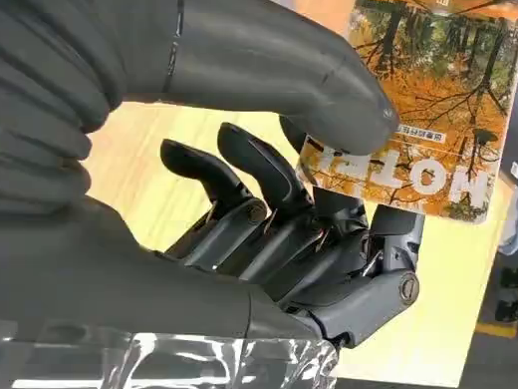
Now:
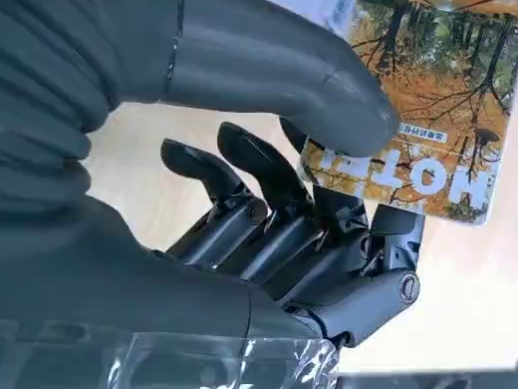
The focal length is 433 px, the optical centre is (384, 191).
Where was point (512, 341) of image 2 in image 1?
[453, 364]
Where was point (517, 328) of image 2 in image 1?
[456, 351]
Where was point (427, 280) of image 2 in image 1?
hidden
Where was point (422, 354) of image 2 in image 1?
[366, 366]
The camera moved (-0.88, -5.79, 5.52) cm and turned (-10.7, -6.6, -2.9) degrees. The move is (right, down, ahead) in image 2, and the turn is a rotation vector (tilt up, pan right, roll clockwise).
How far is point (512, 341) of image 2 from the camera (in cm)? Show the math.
Same point in image 1: (453, 364)
Lens distortion: small
With the camera's turn undone = (453, 364) rotated by (10.7, 6.6, 2.9) degrees = (493, 283)
Shift in y = 283 − 341 = -58 px
Pixels from centre = 283 − 191 = 92 px
Depth = (focal length × move down − pixels from centre × move ahead) / shift = (433 × (-5.79) − 92 × 5.52) / (-58) = (-2507.07 − 507.84) / (-58) = -3014.91 / (-58) = 52.0 cm
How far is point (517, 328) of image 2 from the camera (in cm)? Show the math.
Same point in image 1: (456, 351)
Lens distortion: small
With the camera's turn undone = (456, 351) rotated by (10.7, 6.6, 2.9) degrees = (498, 271)
Shift in y = 271 − 328 = -57 px
Pixels from centre = 271 − 191 = 80 px
Depth = (focal length × move down − pixels from centre × move ahead) / shift = (433 × (-5.79) − 80 × 5.52) / (-57) = (-2507.07 − 441.6) / (-57) = -2948.67 / (-57) = 51.7 cm
